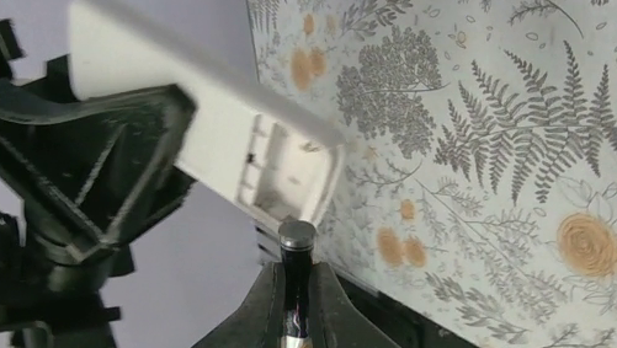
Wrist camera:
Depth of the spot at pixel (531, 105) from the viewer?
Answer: roughly 33.2 centimeters
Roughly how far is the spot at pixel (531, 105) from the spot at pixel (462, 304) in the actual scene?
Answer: roughly 17.9 centimeters
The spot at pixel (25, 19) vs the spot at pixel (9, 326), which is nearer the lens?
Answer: the spot at pixel (9, 326)
